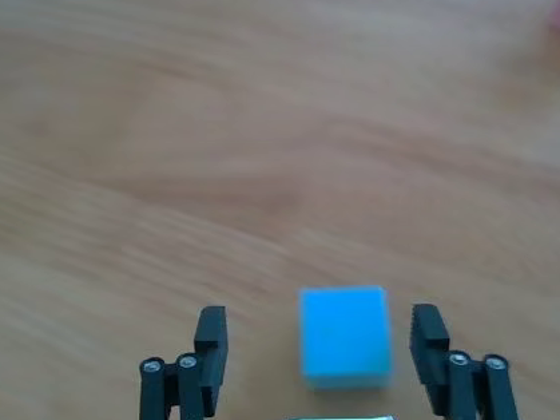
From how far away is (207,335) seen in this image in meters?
0.158

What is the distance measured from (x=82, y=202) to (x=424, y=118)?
0.571ft

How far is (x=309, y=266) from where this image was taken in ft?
0.752

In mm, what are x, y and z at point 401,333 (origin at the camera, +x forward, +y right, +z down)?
(211, 49, 49)

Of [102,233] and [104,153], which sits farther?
[104,153]

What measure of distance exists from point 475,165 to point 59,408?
0.681ft

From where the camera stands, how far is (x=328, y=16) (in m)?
0.296

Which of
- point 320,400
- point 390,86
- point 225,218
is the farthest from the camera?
point 390,86

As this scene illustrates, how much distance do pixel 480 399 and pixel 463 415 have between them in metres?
0.015

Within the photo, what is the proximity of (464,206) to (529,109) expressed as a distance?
65mm

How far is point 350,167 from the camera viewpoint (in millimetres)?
249

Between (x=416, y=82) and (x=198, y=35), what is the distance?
0.422 feet

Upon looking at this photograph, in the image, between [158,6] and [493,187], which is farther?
[158,6]

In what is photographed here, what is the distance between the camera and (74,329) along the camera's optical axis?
23.0cm

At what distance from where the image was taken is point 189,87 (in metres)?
0.285

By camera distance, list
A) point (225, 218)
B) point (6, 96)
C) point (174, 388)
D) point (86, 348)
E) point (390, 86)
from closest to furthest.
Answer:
point (174, 388) < point (86, 348) < point (225, 218) < point (390, 86) < point (6, 96)

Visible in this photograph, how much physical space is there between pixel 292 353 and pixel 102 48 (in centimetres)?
21.2

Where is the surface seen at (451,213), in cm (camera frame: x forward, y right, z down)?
(23.2, 7.6, 0.1)

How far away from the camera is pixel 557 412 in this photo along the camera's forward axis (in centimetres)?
19.1

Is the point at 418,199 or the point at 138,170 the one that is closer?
the point at 418,199

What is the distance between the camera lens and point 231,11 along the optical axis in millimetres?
309

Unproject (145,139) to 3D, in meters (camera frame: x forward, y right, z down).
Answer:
(0.272, -0.070, -0.037)

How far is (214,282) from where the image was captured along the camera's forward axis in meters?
0.232
